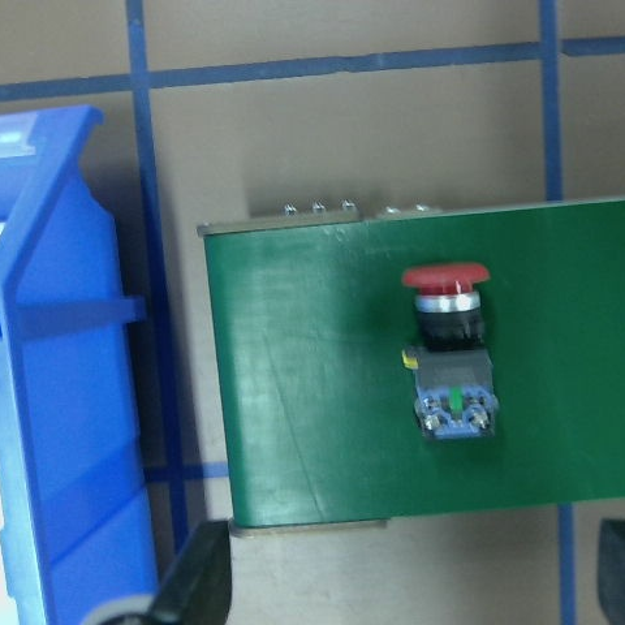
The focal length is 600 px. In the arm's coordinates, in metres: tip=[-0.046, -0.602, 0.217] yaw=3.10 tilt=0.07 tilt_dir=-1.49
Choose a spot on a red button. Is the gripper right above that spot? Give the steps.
Red button: pixel (452, 279)
Going straight down, the gripper lands at: (403, 418)
Offset right in the picture ~ 0.024 m
Offset up in the picture ~ 0.069 m
Picture right, in the arm's axes = (cos(yaw), sin(yaw)) = (cos(3.10), sin(3.10)) = (-0.999, 0.042)
Picture up, in the arm's axes = (-sin(yaw), cos(yaw)) = (-0.042, -0.999)
Move = offset right * picture right + offset up * picture up = 0.024 * (-0.999, 0.042) + 0.069 * (-0.042, -0.999) = (-0.027, -0.068) m
New position = tip + move = (-0.046, -0.602) + (-0.027, -0.068) = (-0.073, -0.670) m
Distance to move = sqrt((-0.027)**2 + (-0.068)**2) = 0.073 m
Lined up (within 0.02 m)? 0.073 >= 0.02, so no
